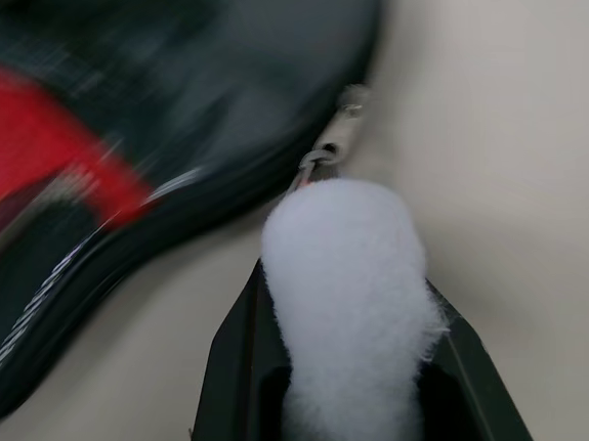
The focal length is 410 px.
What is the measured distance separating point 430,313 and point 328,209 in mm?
24

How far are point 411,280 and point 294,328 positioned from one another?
0.79 inches

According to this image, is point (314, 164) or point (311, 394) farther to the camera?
point (314, 164)

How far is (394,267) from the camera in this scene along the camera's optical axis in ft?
0.210

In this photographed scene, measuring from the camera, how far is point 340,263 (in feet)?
0.207

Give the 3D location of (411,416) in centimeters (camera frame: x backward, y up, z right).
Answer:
(-6.1, -3.0, 1.8)

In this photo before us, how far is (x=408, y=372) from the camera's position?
0.060 m

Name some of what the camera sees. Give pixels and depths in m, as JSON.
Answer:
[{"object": "white fluffy wad", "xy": [351, 302], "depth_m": 0.061}]

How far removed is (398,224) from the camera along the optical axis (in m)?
0.070

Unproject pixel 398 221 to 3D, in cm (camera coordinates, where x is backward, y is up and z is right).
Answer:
(-7.1, 0.0, 1.8)

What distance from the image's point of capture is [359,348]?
5.9cm

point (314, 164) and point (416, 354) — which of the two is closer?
point (416, 354)

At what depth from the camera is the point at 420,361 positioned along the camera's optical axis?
61mm

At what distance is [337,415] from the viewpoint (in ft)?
0.191

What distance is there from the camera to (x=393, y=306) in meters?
0.061
